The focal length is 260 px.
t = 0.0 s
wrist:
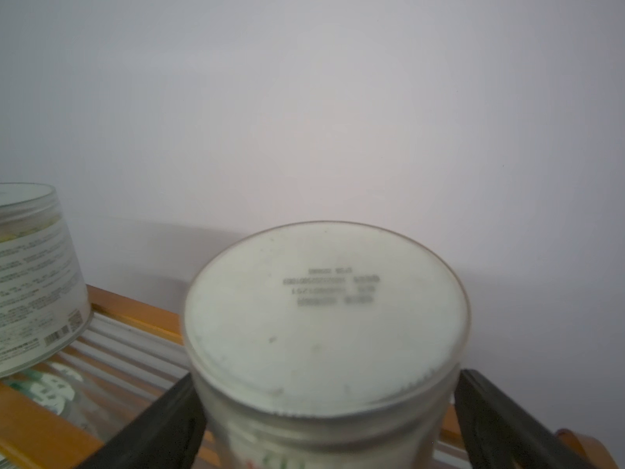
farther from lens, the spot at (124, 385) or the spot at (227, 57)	The spot at (227, 57).
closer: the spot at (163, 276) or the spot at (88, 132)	The spot at (88, 132).
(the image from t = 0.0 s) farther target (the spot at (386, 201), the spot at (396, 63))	The spot at (386, 201).
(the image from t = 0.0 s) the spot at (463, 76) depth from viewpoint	9.3 in.
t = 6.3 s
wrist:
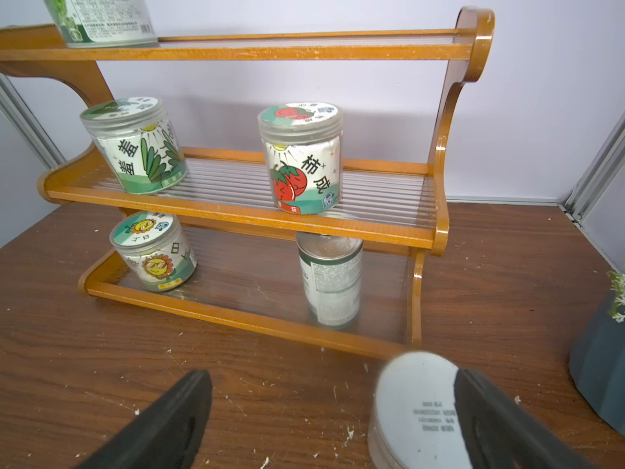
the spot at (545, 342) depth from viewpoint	12.9 in.
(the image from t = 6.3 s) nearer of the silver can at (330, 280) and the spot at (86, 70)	The silver can at (330, 280).
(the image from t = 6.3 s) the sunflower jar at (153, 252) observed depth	14.5 in.
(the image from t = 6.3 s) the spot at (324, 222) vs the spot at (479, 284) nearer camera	The spot at (324, 222).
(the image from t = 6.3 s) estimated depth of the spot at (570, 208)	20.9 in.
